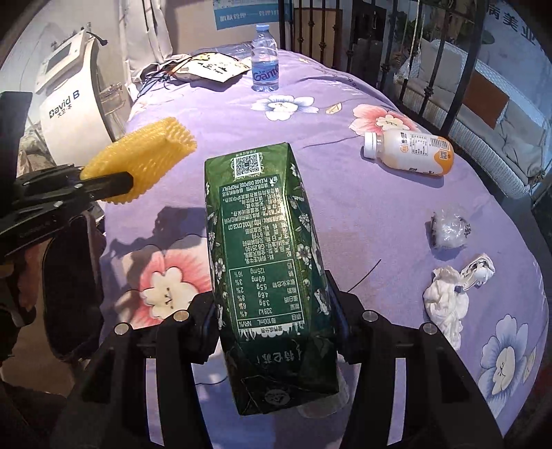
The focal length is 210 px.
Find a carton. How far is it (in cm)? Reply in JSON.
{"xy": [269, 262], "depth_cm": 7.4}
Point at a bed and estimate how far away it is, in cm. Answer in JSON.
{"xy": [345, 193], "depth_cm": 24.6}
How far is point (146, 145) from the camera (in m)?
0.120
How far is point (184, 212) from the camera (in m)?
0.238
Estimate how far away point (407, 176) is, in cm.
26.1
